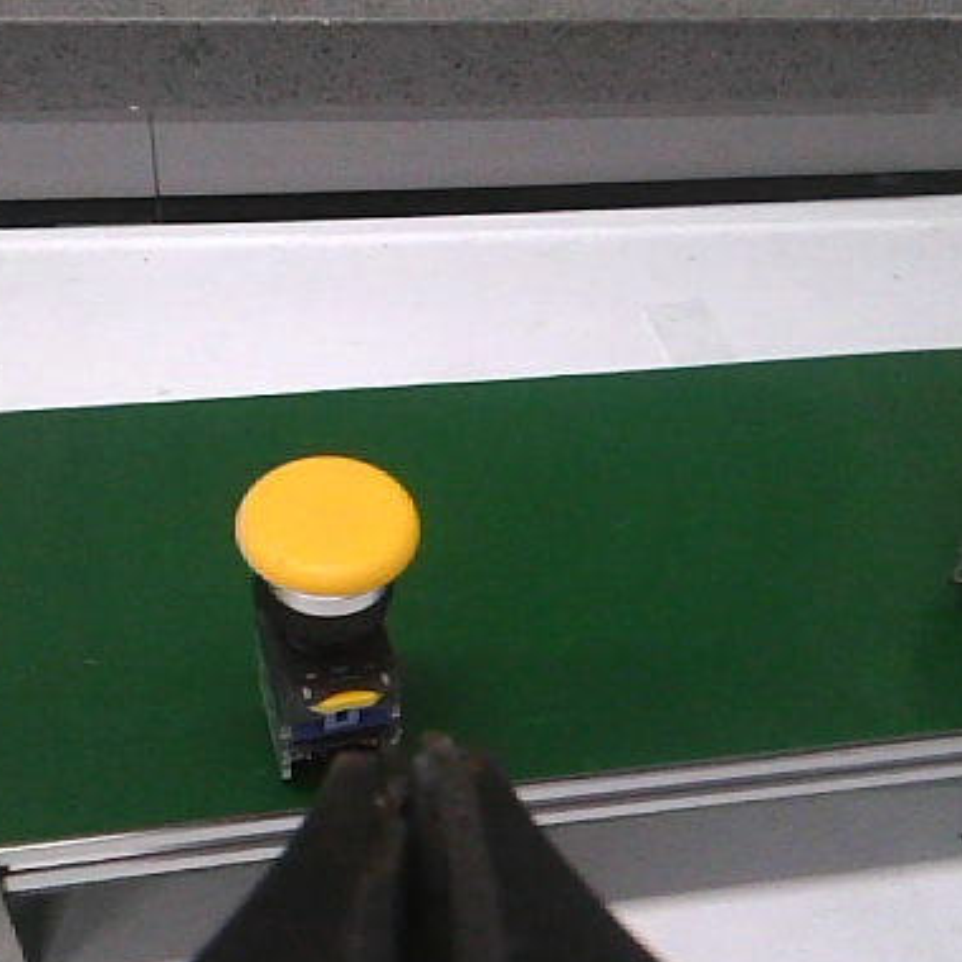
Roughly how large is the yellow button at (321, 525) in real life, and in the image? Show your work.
Physical size ≈ 3.9 cm
Edge pixels: (236, 525), (418, 525)
Apparent size = 418 - 236 = 182 px
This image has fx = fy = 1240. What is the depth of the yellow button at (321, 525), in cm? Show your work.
Depth = focal length · physical size / apparent size = 1240 · 3.9 / 182 = 26.6 cm
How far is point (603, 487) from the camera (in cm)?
37.6
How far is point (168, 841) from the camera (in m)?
0.292
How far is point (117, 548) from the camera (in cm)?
34.8
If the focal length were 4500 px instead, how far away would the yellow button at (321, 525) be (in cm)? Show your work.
Depth = focal length · physical size / apparent size = 4500 · 3.9 / 182 = 96.4 cm
